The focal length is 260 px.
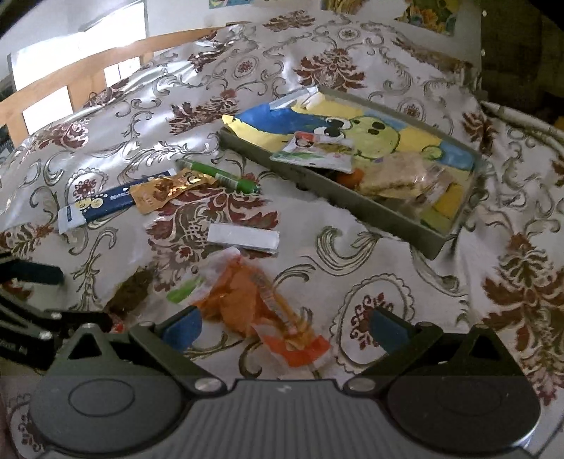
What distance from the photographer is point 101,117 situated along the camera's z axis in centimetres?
34.3

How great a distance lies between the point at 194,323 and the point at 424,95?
0.595 meters

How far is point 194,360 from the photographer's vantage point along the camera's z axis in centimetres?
17.4

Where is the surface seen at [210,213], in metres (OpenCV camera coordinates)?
(-0.083, -0.034, 0.280)

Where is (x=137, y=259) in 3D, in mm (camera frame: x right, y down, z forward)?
(-150, 14, 234)

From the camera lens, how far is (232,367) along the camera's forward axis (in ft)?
0.568

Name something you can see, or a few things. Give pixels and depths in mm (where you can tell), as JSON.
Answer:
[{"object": "shallow grey rectangular tray", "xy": [356, 203], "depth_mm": 264}, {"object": "glossy cream cloth", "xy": [352, 247], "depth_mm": 236}, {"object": "small white sachet", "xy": [317, 150]}, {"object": "large blue-and-yellow cartoon packet", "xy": [352, 123], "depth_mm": 424}, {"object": "clear-wrapped pale cake", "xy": [398, 173]}]

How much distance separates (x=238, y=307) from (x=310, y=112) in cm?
41.0

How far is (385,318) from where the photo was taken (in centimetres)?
10.6

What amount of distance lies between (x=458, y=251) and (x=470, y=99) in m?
0.491

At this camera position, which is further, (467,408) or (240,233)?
(240,233)

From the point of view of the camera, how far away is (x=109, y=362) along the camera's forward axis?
0.055m

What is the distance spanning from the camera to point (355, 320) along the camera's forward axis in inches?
7.46

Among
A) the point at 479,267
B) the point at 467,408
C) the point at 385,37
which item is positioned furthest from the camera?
the point at 385,37

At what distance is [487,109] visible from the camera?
464mm

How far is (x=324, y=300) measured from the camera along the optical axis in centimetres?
20.8

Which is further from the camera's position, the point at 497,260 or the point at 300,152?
the point at 300,152

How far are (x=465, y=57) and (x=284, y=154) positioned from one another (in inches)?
37.82
